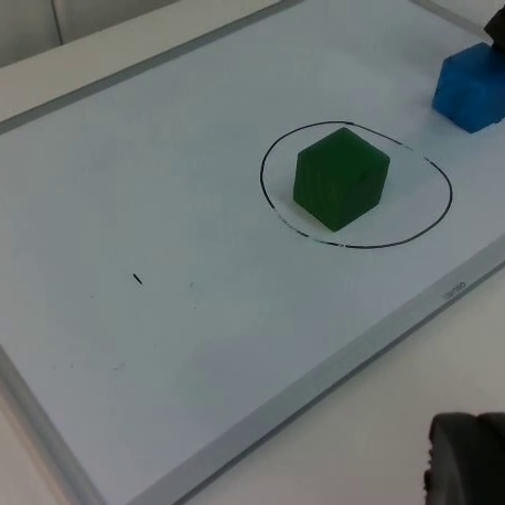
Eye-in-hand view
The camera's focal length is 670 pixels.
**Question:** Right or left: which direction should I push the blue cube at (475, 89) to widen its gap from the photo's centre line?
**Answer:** right

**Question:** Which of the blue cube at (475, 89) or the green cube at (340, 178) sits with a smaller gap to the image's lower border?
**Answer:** the green cube

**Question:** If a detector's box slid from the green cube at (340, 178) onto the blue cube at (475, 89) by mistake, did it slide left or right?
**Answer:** right

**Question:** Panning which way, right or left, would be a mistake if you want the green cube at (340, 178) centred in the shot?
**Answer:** left

